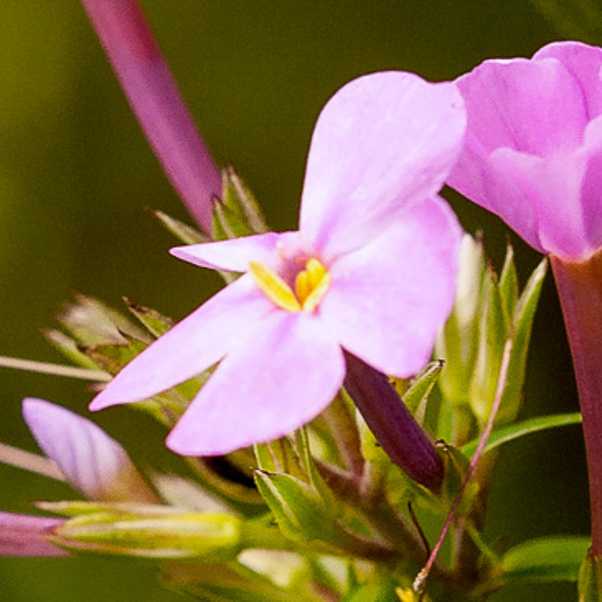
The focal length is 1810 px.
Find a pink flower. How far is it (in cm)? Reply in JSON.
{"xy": [322, 274], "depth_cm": 10.9}
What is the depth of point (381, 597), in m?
0.133
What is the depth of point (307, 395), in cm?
9.7
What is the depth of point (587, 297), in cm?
12.1
